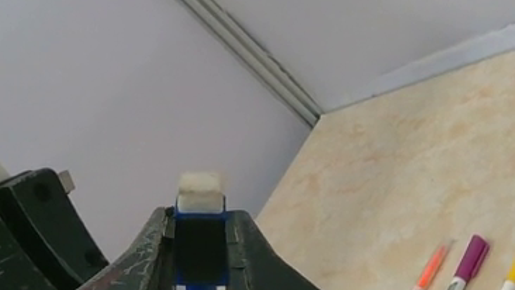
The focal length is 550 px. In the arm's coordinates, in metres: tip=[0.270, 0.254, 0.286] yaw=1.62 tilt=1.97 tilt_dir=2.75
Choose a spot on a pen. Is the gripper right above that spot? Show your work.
Pen: at (477, 248)
Spot straight below the gripper: below the picture
Gap right in the picture ≈ 0.060 m
Gap up in the picture ≈ 0.264 m
Picture right, in the arm's axes = (cos(yaw), sin(yaw)) = (cos(1.62), sin(1.62)) = (-0.049, 0.999)
Picture up, in the arm's axes = (-sin(yaw), cos(yaw)) = (-0.999, -0.049)
Move = gap right · picture right + gap up · picture up = 0.060 · (-0.049, 0.999) + 0.264 · (-0.999, -0.049) = (-0.267, 0.047) m
Target = tip + move = (0.270, 0.254) + (-0.267, 0.047) = (0.003, 0.301) m
Length of the move = √((-0.267)² + 0.047²) = 0.271 m
Lined up (within 0.02 m)? 0.271 ≥ 0.02, so no
